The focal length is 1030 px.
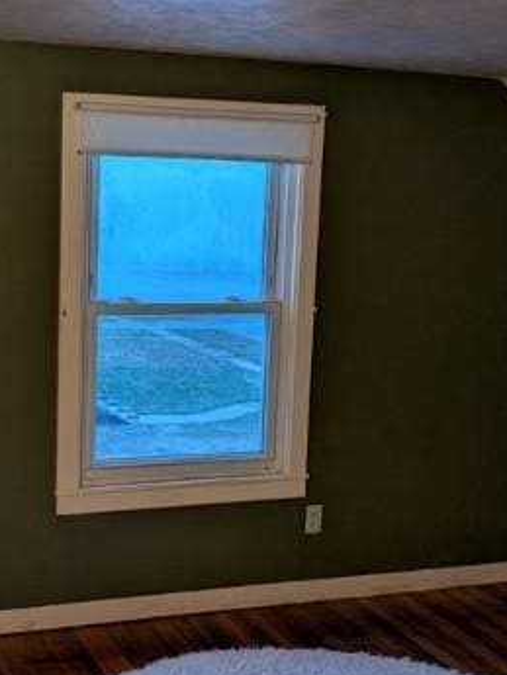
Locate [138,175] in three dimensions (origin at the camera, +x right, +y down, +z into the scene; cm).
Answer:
(-43, -60, 383)

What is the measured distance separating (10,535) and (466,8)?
7.65 feet

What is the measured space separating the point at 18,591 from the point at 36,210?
1410mm

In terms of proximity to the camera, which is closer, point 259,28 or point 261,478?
point 259,28

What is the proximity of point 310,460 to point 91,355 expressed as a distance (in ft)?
3.41

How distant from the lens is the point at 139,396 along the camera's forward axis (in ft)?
13.1

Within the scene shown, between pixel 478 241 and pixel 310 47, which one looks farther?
pixel 478 241

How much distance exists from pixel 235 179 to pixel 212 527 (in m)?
1.37

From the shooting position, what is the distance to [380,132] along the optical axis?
4183 millimetres

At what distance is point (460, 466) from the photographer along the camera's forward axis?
4.52 meters

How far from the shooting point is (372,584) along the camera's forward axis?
14.4 feet

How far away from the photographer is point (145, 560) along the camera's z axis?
13.0ft

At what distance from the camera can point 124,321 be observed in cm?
388

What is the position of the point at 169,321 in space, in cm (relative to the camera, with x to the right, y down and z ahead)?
(-33, -6, 397)

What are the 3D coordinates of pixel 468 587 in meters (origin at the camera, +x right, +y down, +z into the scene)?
(0.93, 1.09, 4.56)

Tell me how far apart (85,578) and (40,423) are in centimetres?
64

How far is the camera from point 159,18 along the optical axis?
311 cm

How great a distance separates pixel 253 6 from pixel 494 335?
2.10 m

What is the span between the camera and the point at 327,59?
389 centimetres

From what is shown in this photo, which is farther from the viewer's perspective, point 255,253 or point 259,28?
point 255,253

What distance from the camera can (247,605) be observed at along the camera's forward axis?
416 cm
